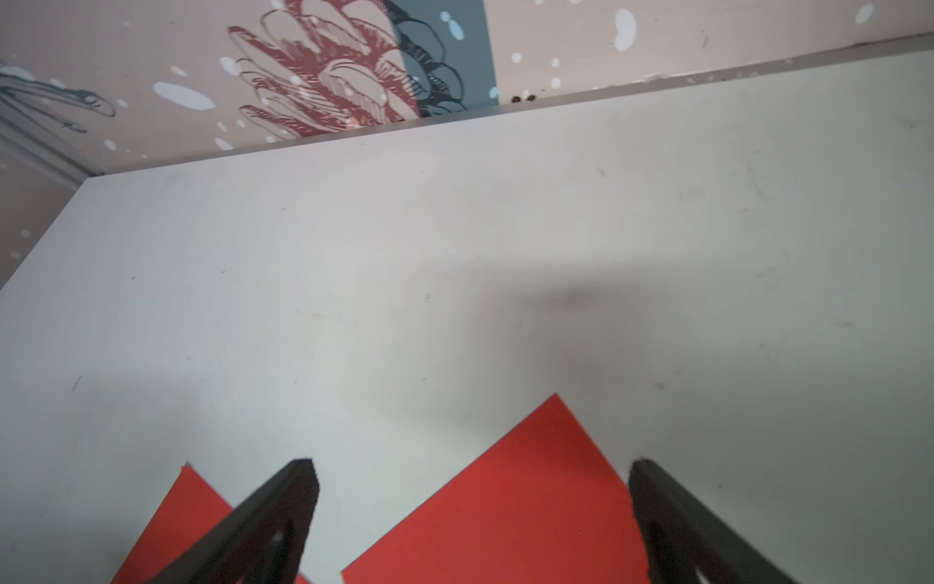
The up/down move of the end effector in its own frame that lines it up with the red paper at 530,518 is eight centimetres down.
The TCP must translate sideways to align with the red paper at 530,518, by three centimetres right.
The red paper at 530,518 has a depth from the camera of sixteen centimetres.
